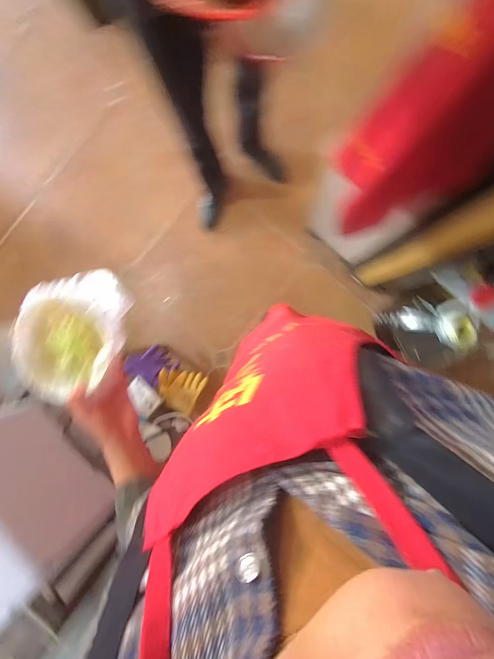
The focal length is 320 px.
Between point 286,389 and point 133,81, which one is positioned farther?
point 133,81

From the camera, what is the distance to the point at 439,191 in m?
0.630

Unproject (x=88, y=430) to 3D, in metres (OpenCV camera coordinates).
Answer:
(-0.229, 0.146, 0.457)

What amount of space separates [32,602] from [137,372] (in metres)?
0.594

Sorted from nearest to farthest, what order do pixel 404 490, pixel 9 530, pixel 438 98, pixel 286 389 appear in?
pixel 404 490 → pixel 286 389 → pixel 438 98 → pixel 9 530

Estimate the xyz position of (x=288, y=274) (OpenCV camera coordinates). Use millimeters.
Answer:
(189, -250, 1451)

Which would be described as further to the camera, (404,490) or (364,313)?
(364,313)

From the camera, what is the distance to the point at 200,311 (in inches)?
59.91

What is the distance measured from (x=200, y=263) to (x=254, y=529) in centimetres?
139.9

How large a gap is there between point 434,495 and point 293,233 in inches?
52.50

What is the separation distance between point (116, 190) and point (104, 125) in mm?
308

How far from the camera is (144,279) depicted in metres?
1.515

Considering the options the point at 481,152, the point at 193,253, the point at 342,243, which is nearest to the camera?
the point at 481,152

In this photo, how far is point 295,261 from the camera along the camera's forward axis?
4.696ft

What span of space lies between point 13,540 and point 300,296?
1221 mm

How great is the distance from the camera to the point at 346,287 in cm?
137.9

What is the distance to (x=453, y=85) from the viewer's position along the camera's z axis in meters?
0.399

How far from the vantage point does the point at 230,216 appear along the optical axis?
143.2 centimetres

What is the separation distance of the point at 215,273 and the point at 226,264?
0.066 m

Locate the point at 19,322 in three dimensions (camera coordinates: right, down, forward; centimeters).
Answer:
(-33.2, -1.0, 46.1)

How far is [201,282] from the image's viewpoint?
4.969ft

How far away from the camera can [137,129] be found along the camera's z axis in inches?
64.89

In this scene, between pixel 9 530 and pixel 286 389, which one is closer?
pixel 286 389
